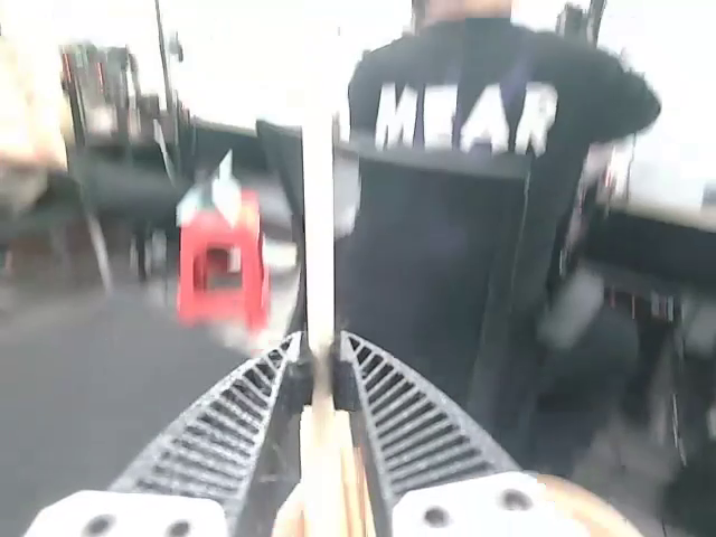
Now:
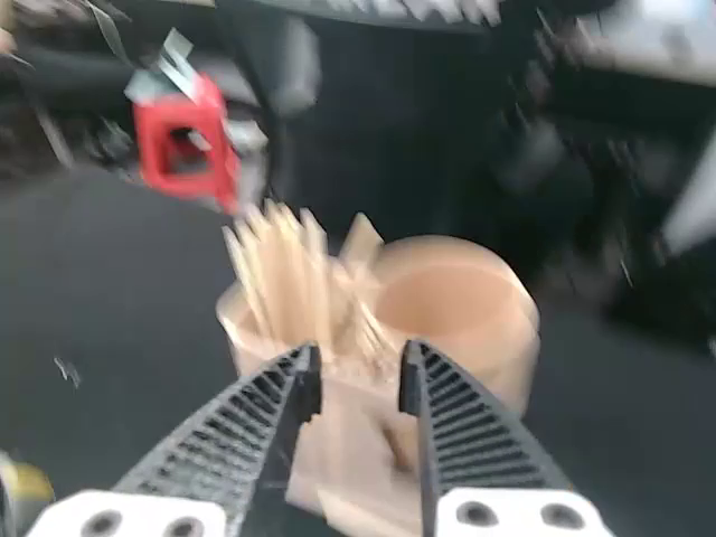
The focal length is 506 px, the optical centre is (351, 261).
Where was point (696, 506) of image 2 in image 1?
out of view
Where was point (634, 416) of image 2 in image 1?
out of view
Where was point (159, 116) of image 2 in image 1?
[200, 237]
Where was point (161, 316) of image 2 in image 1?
hidden
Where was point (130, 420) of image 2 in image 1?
out of view
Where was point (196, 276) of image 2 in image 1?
hidden
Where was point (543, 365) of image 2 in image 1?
out of view
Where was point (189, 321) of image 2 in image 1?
hidden
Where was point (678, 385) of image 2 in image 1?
out of view
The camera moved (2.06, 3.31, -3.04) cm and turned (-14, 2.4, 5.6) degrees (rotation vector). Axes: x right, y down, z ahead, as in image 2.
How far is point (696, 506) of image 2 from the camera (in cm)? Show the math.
In image 1: out of view, so can't triangulate
Estimated depth ≈ 33.0 cm
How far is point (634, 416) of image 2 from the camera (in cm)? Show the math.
In image 1: out of view, so can't triangulate
Estimated depth ≈ 37.9 cm
